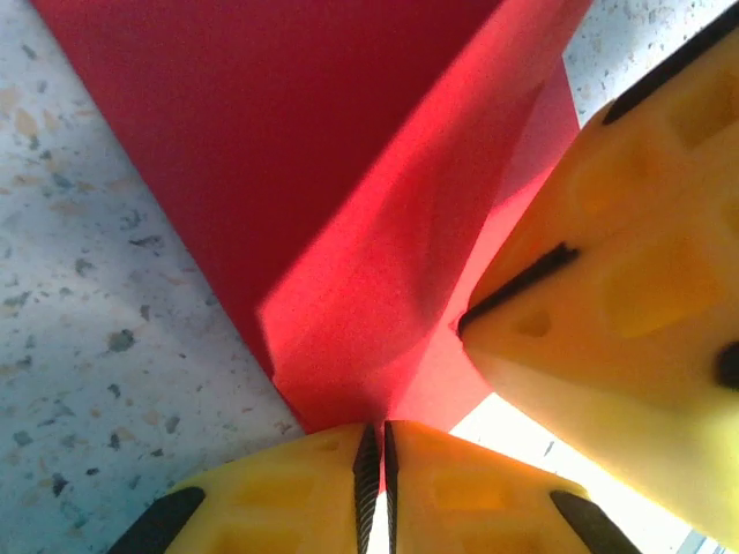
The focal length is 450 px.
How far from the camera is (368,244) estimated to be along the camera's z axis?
0.085 meters

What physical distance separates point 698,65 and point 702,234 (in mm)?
27

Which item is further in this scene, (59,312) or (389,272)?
(389,272)

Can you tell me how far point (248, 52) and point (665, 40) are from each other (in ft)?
0.385

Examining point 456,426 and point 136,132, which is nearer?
point 136,132

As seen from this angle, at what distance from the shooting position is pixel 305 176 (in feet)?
0.253

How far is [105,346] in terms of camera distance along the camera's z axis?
67mm

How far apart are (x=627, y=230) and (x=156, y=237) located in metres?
0.064

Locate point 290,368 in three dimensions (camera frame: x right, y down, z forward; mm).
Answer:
(-14, 17, 80)

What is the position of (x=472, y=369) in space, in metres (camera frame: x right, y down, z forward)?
(0.024, 0.022, 0.104)

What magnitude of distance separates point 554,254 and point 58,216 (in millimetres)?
67

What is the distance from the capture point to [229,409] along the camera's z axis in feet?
0.254

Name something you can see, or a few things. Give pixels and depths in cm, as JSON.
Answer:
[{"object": "counter", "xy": [82, 346], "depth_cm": 6.5}, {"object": "paper", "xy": [288, 150], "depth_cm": 7.5}]

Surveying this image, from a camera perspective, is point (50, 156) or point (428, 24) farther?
point (428, 24)

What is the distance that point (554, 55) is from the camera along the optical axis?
102mm

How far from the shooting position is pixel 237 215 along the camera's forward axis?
0.237ft

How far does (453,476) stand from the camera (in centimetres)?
6.9

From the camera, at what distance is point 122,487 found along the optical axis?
0.071 meters
